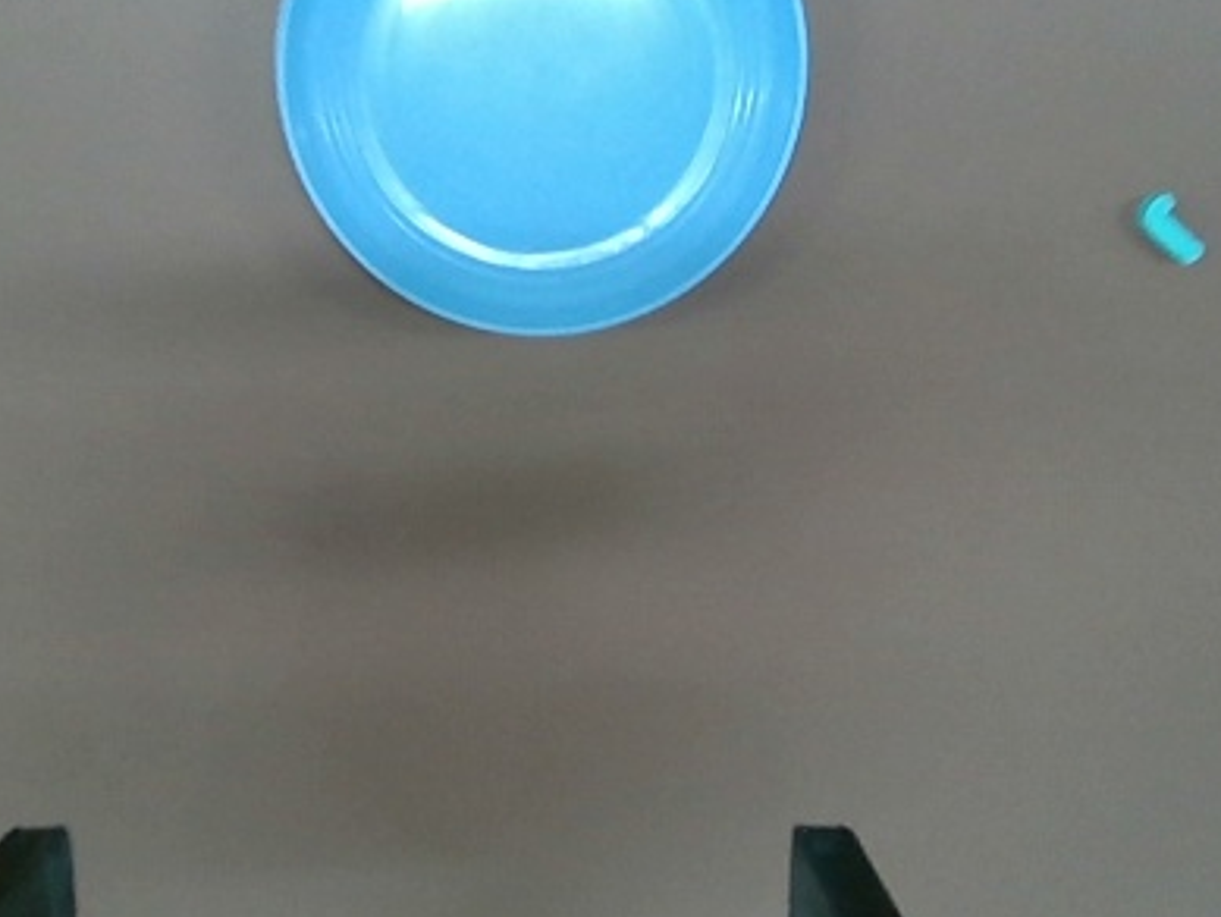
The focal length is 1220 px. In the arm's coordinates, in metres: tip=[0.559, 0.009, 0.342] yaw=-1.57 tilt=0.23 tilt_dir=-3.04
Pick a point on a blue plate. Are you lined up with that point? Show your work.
Blue plate: pixel (547, 42)
Going straight down, the gripper lands at: (464, 292)
Gap right in the image ≈ 0.035 m
Gap up in the image ≈ 0.093 m
Image right, in the arm's axes = (cos(yaw), sin(yaw)) = (cos(-1.57), sin(-1.57)) = (0.001, -1.000)
Image up, in the arm's axes = (-sin(yaw), cos(yaw)) = (1.000, 0.001)
Move = gap right · image right + gap up · image up = 0.035 · (0.001, -1.000) + 0.093 · (1.000, 0.001) = (0.093, -0.035) m
New position = tip + move = (0.559, 0.009) + (0.093, -0.035) = (0.652, -0.026) m
Distance to move = √(0.093² + (-0.035)²) = 0.099 m
Lined up (within 0.02 m)? 0.099 ≥ 0.02, so no
